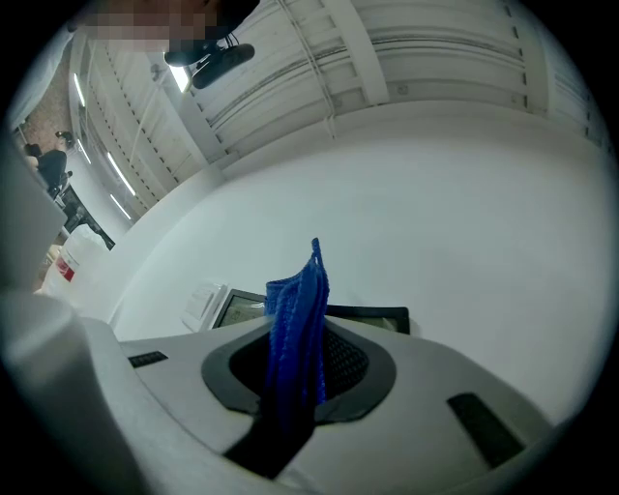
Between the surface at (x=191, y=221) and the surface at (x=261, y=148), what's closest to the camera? The surface at (x=191, y=221).
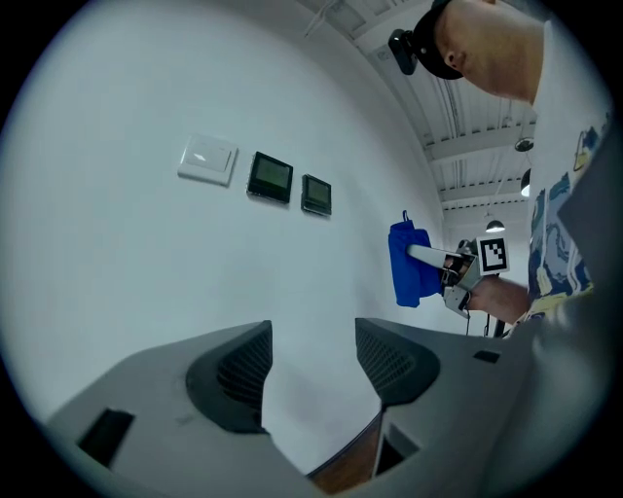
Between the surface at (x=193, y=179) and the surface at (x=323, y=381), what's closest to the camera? The surface at (x=193, y=179).
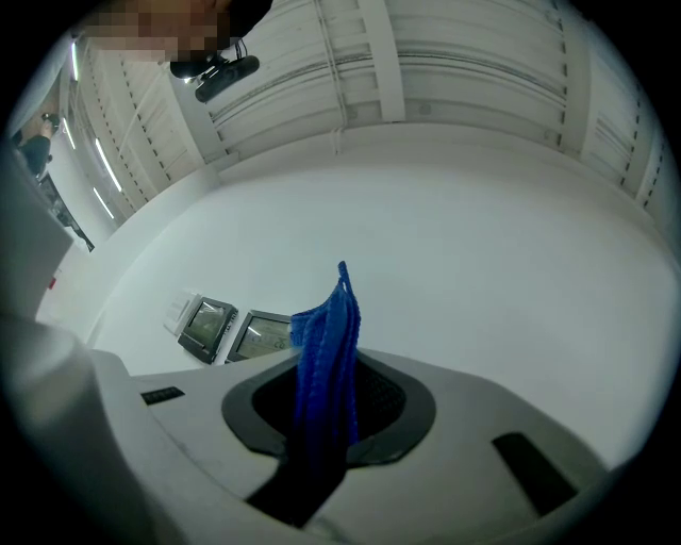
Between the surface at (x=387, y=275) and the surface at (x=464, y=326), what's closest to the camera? The surface at (x=464, y=326).
